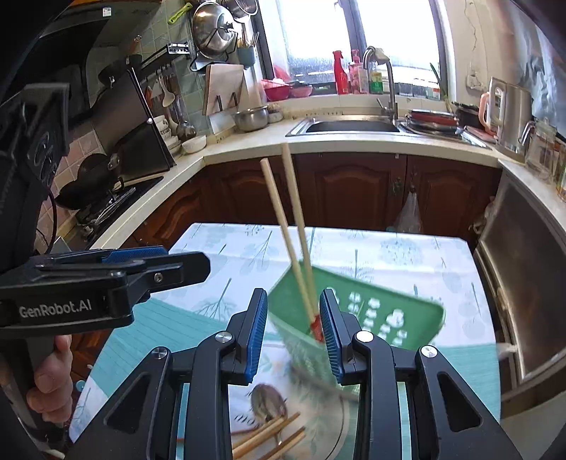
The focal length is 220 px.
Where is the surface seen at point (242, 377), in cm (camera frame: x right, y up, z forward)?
(-1.6, -4.8, 6.4)

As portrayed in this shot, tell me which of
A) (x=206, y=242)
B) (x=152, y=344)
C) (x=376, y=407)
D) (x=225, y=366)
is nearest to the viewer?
(x=376, y=407)

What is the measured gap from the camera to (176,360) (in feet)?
0.217

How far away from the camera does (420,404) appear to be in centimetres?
4.7

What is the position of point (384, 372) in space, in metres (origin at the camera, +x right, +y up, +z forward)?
(0.033, -0.044, 0.058)

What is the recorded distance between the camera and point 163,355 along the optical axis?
0.063 m

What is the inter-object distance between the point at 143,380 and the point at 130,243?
773 mm

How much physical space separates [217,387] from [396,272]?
29.0 cm

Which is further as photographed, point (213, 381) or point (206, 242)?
point (206, 242)

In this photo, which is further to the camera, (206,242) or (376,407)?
(206,242)

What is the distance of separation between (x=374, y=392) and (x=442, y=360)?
0.107 ft

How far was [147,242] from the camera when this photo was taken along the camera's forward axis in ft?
2.311

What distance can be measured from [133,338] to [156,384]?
29.3cm

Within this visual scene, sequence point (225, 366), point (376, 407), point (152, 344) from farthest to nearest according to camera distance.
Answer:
point (152, 344) > point (225, 366) > point (376, 407)

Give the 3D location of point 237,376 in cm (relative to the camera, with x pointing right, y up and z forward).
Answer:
(-1.8, -4.7, 6.4)

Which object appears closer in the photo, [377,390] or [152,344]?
[377,390]

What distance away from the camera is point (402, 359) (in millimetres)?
67

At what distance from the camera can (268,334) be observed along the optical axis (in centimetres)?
23.9

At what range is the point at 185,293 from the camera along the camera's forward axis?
30.9 cm

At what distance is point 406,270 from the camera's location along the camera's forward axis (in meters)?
0.280

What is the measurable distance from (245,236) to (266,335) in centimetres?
20.9

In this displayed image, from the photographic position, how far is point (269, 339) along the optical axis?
23.4 cm

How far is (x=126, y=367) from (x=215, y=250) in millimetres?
258
